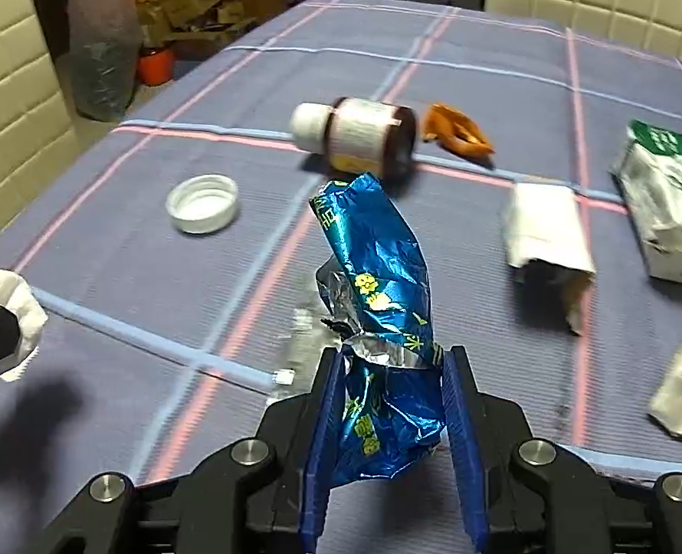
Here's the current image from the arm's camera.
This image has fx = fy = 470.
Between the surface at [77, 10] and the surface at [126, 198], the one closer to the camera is the surface at [126, 198].
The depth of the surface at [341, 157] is 26.0 cm.
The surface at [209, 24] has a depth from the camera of 207.1 cm.
